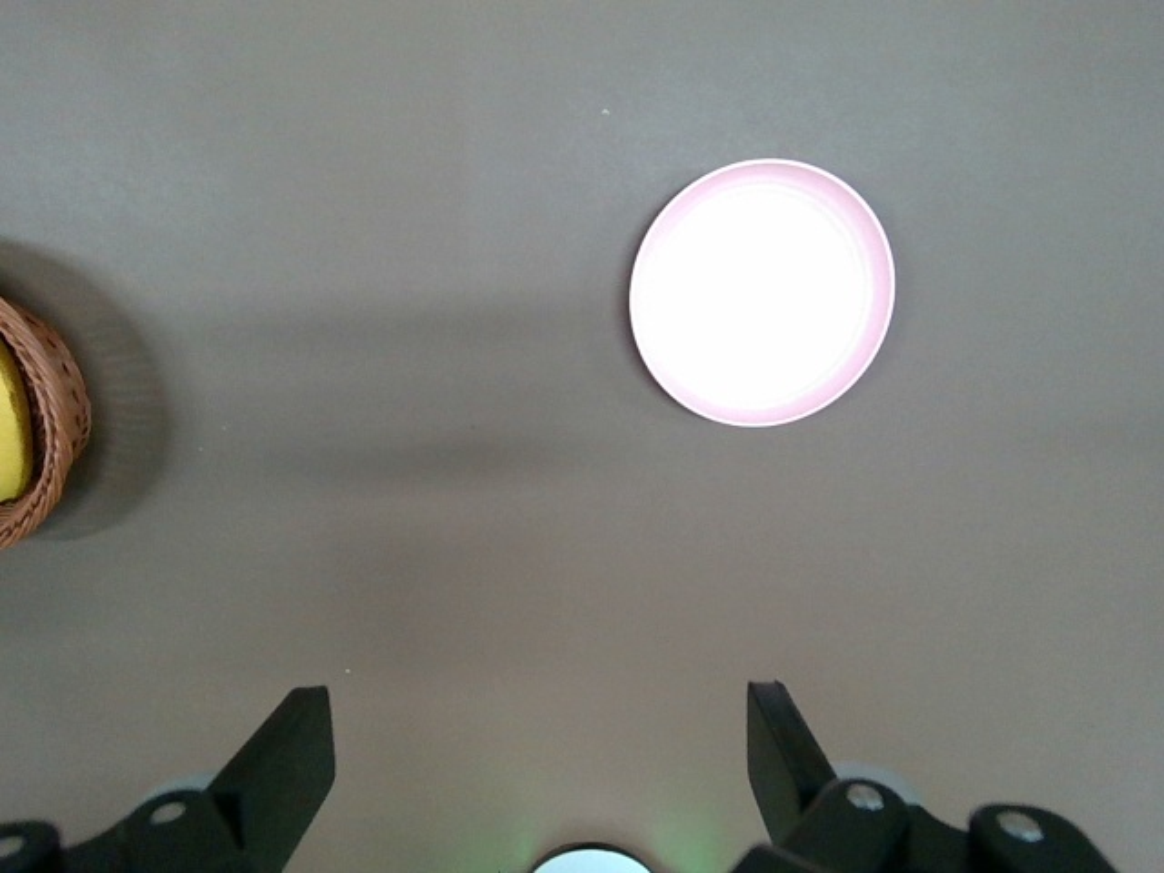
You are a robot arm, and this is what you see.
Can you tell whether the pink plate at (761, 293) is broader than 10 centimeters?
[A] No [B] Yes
B

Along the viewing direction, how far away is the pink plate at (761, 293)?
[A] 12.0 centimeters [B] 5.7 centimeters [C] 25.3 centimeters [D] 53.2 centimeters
D

